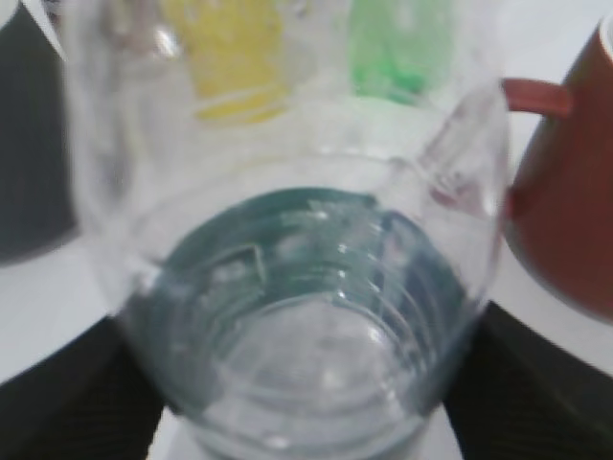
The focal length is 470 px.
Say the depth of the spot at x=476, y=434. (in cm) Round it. About 9 cm from the camera.
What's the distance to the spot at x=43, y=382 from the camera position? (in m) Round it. I'd estimate 0.07 m.
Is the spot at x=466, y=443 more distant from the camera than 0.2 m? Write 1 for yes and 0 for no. 0
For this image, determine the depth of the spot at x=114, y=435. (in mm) Roughly 85 mm.
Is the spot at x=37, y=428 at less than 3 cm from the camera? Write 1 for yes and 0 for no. 0
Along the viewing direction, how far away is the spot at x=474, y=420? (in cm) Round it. It's 10 cm away.
